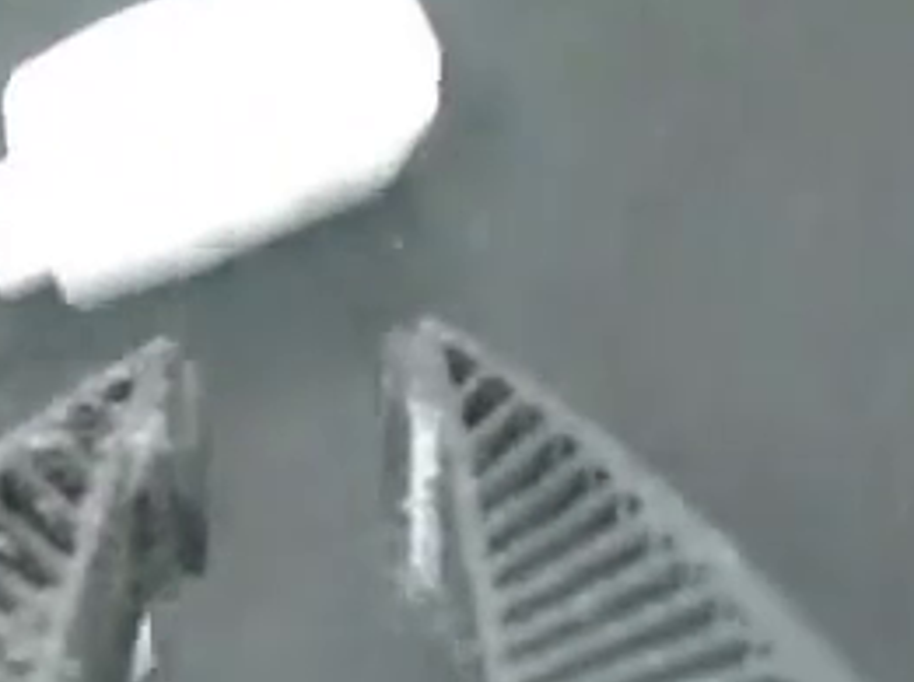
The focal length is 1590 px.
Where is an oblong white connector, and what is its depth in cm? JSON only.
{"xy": [218, 113], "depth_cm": 18.3}
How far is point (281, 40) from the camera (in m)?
0.186
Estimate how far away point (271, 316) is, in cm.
20.4
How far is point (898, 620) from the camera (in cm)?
20.5
